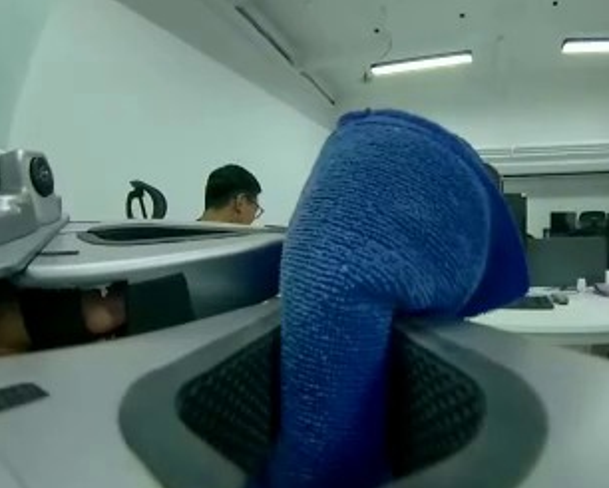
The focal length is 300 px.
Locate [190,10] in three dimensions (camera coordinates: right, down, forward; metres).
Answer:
(-1.208, -2.199, 2.293)

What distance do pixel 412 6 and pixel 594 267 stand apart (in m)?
3.112

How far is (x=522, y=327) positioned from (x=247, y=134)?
3.060 metres

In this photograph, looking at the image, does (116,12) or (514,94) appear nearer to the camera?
(116,12)

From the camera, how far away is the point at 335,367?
0.308 feet

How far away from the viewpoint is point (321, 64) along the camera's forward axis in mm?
3655

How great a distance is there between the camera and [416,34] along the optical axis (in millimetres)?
2972

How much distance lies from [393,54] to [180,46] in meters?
2.790

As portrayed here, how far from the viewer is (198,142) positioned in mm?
2627

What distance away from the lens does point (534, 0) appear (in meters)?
1.936

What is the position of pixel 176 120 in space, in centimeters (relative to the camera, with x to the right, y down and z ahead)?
(-115.4, -102.4, 239.1)

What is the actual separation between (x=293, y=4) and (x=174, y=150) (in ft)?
7.163

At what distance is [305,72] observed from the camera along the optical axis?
4.039 meters

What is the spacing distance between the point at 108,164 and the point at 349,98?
4.102 metres

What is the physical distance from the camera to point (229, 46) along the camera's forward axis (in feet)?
9.204

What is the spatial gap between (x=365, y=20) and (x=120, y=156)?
9.986 feet

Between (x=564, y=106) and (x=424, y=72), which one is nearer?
(x=564, y=106)

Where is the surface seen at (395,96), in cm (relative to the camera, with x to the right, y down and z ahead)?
(148.0, -235.2, 432.7)

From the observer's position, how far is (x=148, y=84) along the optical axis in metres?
2.109

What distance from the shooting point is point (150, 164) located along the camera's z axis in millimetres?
2261

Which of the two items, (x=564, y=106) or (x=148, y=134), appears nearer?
(x=148, y=134)

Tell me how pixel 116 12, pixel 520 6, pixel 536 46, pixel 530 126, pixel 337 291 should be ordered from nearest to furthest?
pixel 337 291
pixel 116 12
pixel 520 6
pixel 536 46
pixel 530 126

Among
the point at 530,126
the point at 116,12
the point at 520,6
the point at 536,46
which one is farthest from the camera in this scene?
the point at 530,126
